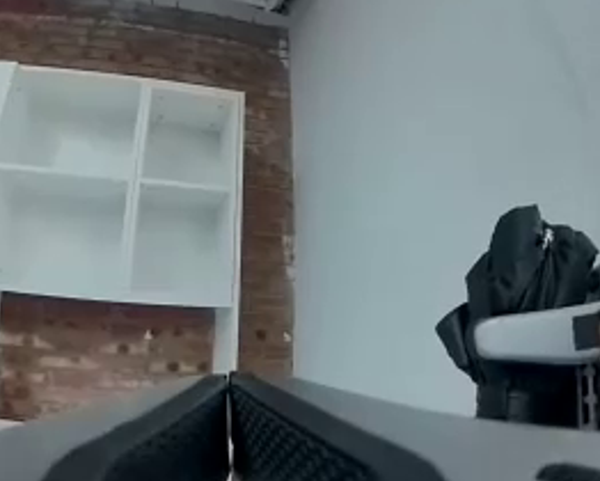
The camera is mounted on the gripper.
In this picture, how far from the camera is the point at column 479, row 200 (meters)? 0.659 meters.
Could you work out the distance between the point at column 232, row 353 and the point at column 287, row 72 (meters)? 1.235 meters.
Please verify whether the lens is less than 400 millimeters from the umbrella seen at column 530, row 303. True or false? True.
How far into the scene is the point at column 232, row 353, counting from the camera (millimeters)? 908 millimeters.
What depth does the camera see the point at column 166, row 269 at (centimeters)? 107.2 centimeters.
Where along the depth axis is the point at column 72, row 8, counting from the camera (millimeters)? 1081 millimeters.
